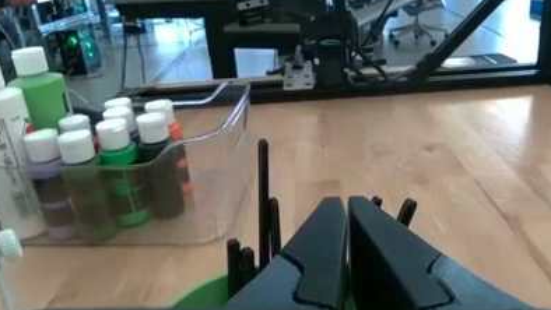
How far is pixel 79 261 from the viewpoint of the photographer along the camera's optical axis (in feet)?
1.344

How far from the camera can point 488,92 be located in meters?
0.694

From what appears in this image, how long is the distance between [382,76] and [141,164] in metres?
0.503

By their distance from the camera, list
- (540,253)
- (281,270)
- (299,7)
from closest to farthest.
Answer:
(281,270) → (540,253) → (299,7)

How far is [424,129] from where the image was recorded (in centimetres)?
59.5

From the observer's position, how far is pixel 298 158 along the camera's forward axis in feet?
1.818

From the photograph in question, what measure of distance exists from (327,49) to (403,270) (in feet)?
2.296

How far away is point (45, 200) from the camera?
414 millimetres

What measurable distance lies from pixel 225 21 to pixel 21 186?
86.1 centimetres

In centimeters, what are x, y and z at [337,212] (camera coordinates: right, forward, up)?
(1.3, 9.4, -1.2)

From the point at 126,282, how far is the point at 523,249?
0.321 metres

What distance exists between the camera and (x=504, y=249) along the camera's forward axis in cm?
35.8

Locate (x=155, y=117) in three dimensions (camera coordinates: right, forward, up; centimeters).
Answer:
(-10.8, 41.8, 3.4)

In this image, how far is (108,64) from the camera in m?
4.409

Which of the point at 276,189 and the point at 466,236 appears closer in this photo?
the point at 466,236

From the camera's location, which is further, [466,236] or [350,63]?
[350,63]

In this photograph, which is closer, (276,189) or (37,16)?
(276,189)

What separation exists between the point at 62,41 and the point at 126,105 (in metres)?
4.437

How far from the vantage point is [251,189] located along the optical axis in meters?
0.496

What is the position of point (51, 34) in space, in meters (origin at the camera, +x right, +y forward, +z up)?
(-2.108, 4.300, 1.142)

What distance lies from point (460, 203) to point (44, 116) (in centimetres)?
40.2

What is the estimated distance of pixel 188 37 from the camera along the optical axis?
4.688 metres

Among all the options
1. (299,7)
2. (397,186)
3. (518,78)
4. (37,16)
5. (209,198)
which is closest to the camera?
(209,198)
